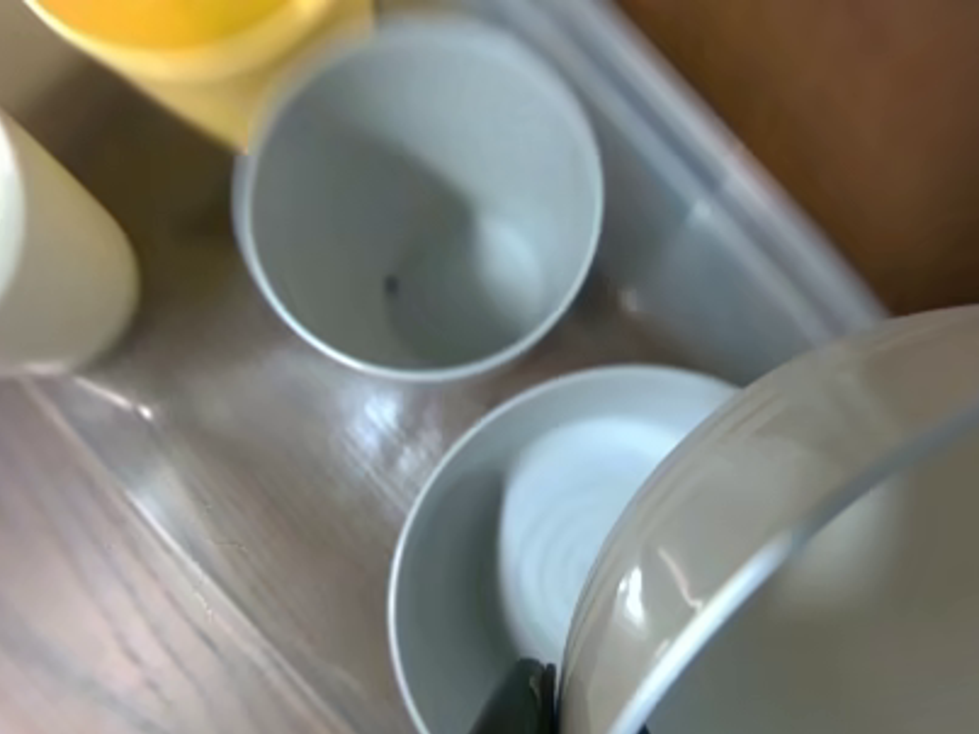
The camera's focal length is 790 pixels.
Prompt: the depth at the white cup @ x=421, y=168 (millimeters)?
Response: 204 millimeters

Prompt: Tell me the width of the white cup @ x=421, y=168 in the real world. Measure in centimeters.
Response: 7.7 centimeters

